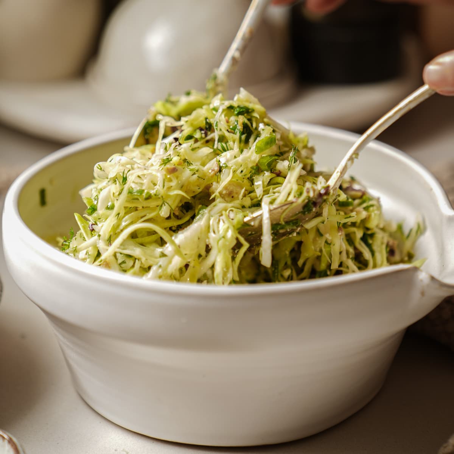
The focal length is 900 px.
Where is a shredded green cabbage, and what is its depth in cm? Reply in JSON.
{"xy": [215, 201], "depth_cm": 41.8}
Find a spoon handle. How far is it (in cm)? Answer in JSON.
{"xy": [376, 132], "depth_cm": 44.2}
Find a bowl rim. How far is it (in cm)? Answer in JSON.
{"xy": [202, 286], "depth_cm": 35.4}
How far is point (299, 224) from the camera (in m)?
0.411
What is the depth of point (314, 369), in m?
0.378
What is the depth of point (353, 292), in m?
0.357
